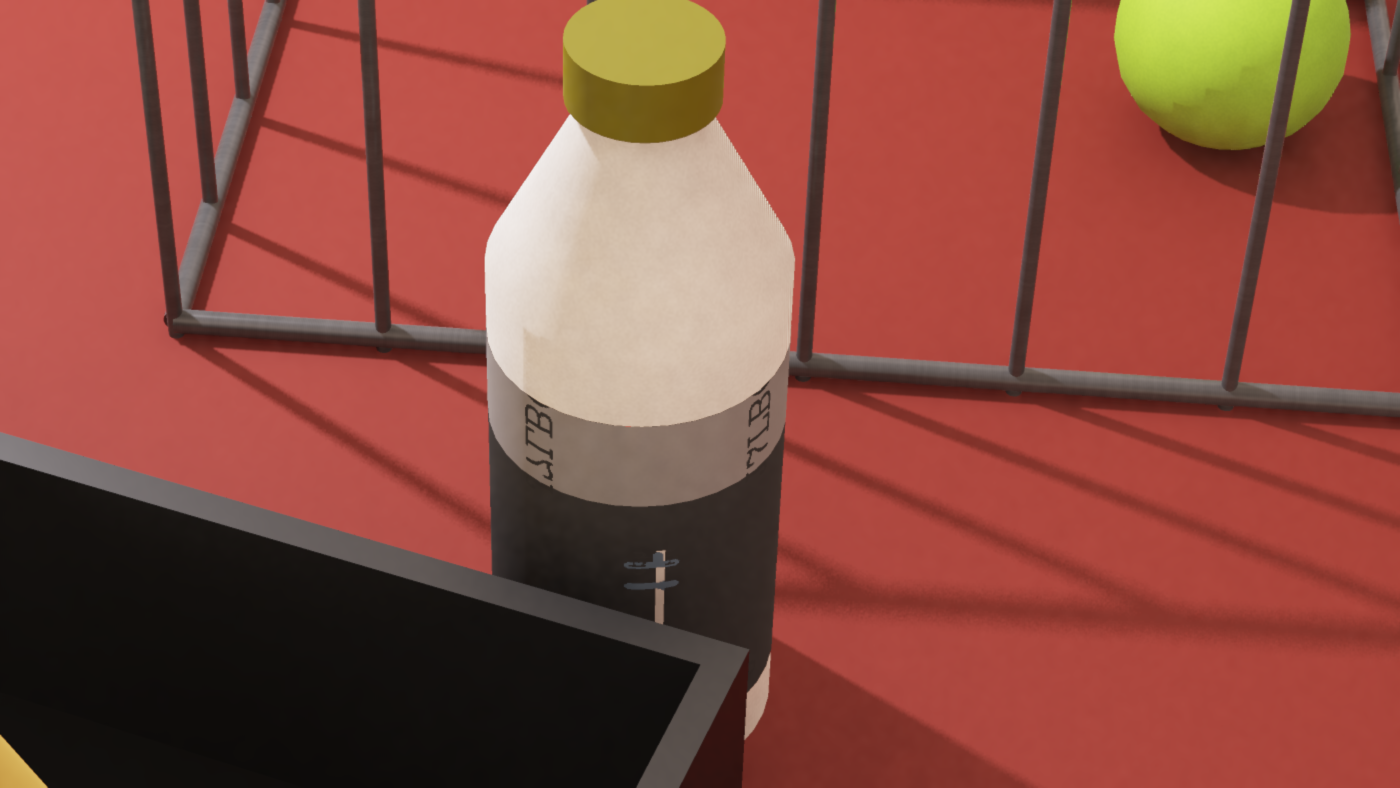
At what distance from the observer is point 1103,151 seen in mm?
833

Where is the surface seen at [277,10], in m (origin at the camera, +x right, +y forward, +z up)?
(-0.118, 0.862, 0.107)

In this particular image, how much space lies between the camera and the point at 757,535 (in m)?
0.629

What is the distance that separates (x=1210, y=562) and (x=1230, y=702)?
0.044m

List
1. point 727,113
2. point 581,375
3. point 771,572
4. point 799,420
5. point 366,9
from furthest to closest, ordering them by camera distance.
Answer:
point 727,113, point 799,420, point 366,9, point 771,572, point 581,375

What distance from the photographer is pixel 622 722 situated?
600 mm

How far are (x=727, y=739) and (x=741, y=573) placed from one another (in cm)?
5.3

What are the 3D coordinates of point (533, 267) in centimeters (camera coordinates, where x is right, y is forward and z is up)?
(-3.2, 58.5, 2.4)

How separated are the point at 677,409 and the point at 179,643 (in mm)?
122

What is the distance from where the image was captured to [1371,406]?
29.50 inches

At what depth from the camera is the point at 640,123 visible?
56.3 centimetres

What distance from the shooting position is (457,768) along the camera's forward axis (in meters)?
0.628

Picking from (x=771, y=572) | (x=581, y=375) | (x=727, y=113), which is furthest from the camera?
(x=727, y=113)

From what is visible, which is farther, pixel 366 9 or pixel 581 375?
pixel 366 9

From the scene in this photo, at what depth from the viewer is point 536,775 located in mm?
620

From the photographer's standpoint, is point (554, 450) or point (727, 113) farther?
point (727, 113)

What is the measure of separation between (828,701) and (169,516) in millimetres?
156

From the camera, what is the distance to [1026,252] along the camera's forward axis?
2.387 ft

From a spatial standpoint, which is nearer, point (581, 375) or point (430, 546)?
point (581, 375)

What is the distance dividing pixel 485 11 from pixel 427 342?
0.151 m

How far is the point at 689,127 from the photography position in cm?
56.7

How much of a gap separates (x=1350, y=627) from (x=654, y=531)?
0.182m

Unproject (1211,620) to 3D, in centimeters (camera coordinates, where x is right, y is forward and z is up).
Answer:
(11.6, 70.0, -5.1)
